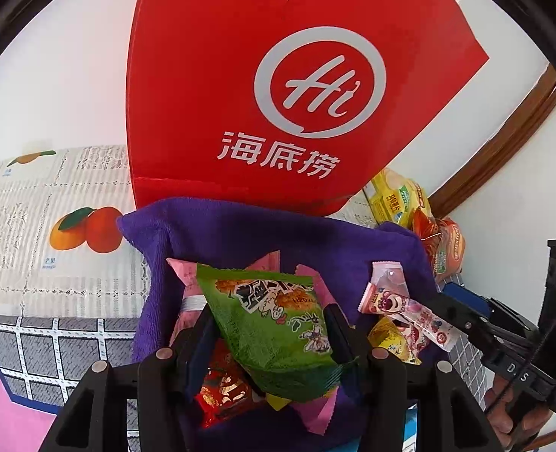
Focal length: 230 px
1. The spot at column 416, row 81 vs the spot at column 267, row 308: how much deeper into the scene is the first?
Roughly 21 mm.
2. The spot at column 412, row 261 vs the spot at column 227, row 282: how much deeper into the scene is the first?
Roughly 175 mm.
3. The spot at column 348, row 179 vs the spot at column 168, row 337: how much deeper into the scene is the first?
Roughly 90 mm.
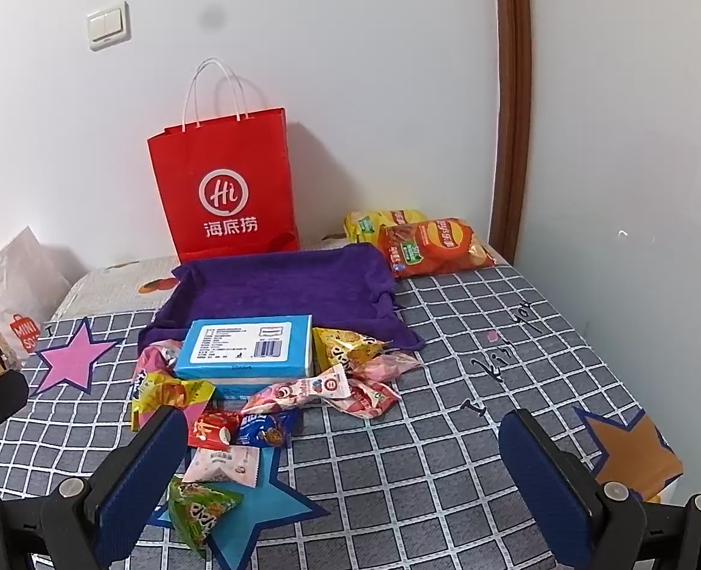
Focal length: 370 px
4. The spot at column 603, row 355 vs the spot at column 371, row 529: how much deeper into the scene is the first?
Roughly 284 mm.
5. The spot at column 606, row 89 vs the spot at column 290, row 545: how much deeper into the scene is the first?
Roughly 181 mm.
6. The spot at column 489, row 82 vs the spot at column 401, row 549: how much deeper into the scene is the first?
Roughly 419 mm.
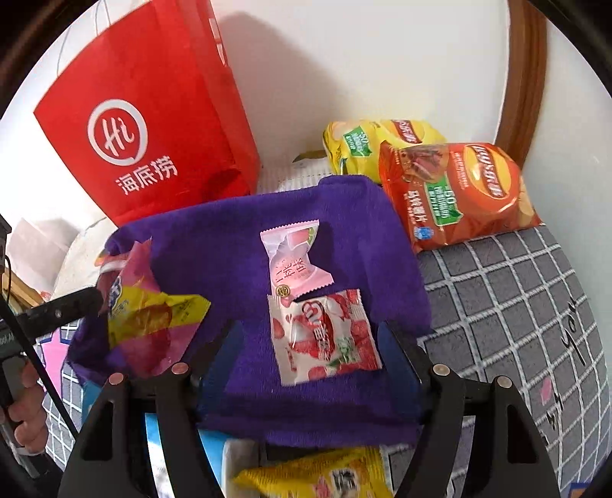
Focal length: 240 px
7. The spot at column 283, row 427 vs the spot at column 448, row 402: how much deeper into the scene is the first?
Roughly 59 mm.
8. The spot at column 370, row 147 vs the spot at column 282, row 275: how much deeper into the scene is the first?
Roughly 46 mm.
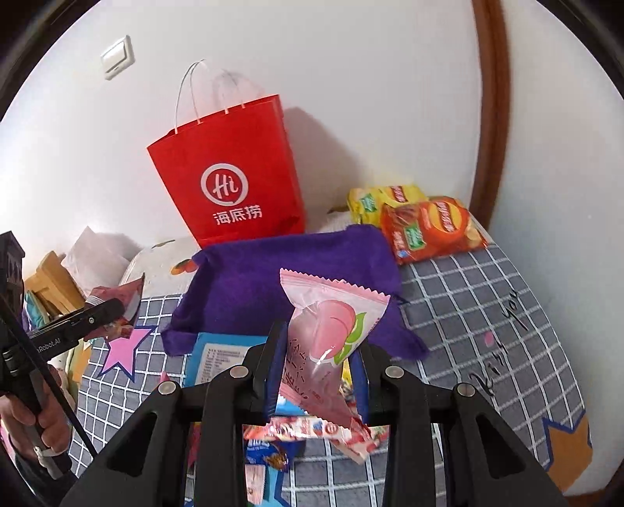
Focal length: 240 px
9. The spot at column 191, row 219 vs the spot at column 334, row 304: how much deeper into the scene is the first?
Roughly 313 mm.
